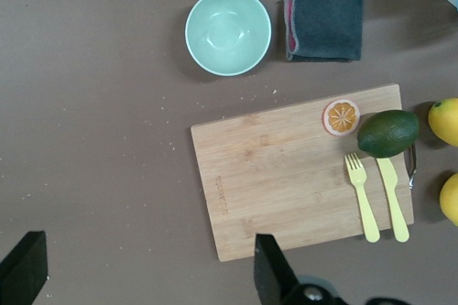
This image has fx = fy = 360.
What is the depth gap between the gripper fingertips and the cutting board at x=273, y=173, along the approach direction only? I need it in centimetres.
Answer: ~39.3 centimetres
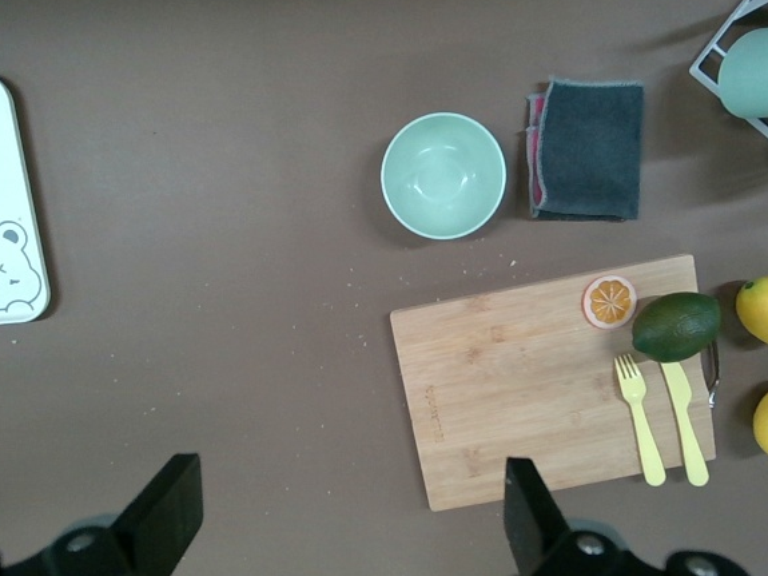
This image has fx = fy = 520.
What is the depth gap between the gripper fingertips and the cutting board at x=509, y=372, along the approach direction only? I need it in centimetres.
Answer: ~39.0 centimetres
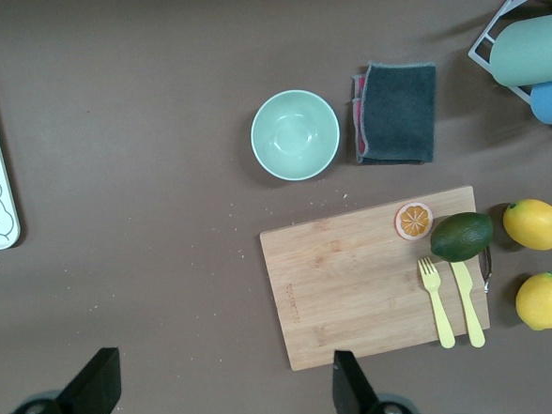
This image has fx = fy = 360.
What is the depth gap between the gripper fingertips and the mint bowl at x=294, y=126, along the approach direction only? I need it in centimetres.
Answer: ~38.0 centimetres
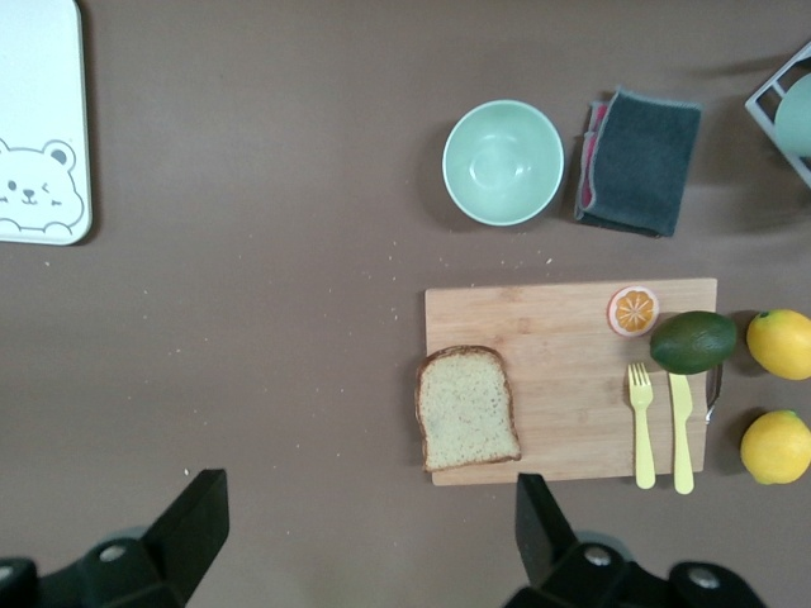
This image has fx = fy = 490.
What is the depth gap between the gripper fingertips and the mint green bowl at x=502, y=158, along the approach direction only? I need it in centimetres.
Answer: ~37.5 centimetres
